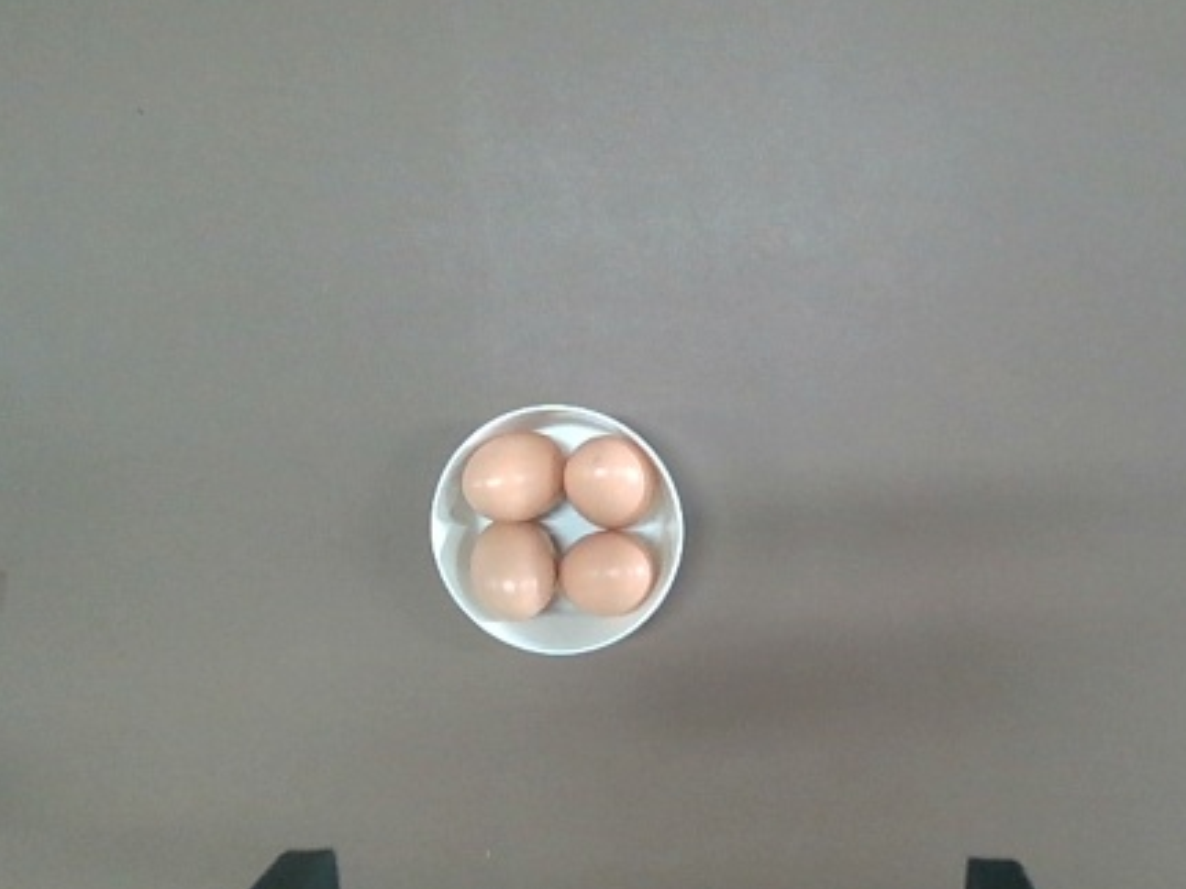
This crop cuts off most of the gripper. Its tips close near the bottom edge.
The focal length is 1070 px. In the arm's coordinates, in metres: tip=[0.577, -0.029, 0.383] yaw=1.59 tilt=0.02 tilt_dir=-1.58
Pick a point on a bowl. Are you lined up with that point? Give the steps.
Bowl: at (554, 529)
Going straight down, the gripper lands at: (719, 523)
Error right in the image ≈ -0.082 m
Error up in the image ≈ 0.001 m
Image right, in the arm's axes = (cos(yaw), sin(yaw)) = (cos(1.59), sin(1.59)) = (-0.019, 1.000)
Image up, in the arm's axes = (-sin(yaw), cos(yaw)) = (-1.000, -0.019)
Move = error right × image right + error up × image up = -0.082 × (-0.019, 1.000) + 0.001 × (-1.000, -0.019) = (0.001, -0.082) m
New position = tip + move = (0.577, -0.029) + (0.001, -0.082) = (0.578, -0.111) m
Distance to move = √(0.001² + (-0.082)²) = 0.082 m
Lined up (within 0.02 m)? 0.082 ≥ 0.02, so no
